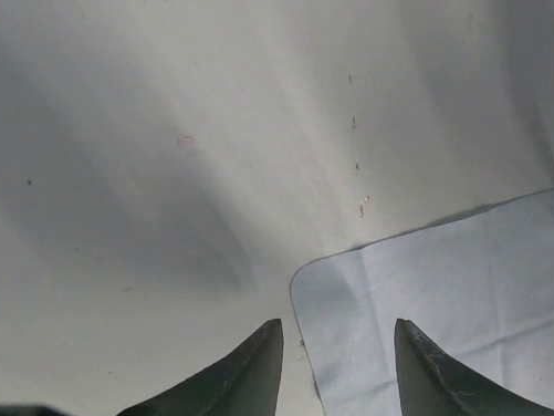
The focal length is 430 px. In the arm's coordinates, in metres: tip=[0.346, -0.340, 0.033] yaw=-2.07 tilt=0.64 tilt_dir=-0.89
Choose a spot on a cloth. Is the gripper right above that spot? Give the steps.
Cloth: pixel (497, 284)
Where the gripper would land: (322, 299)
Offset right in the picture ≈ 0.077 m
Offset up in the picture ≈ -0.002 m
Picture right, in the arm's axes = (cos(yaw), sin(yaw)) = (cos(-2.07), sin(-2.07)) = (-0.479, -0.878)
Picture up, in the arm's axes = (-sin(yaw), cos(yaw)) = (0.878, -0.479)
Move = offset right × picture right + offset up × picture up = 0.077 × (-0.479, -0.878) + (-0.002) × (0.878, -0.479) = (-0.039, -0.067) m
New position = tip + move = (0.346, -0.340) + (-0.039, -0.067) = (0.307, -0.407) m
Distance to move = √((-0.039)² + (-0.067)²) = 0.078 m
Lined up (within 0.02 m)? 0.078 ≥ 0.02, so no
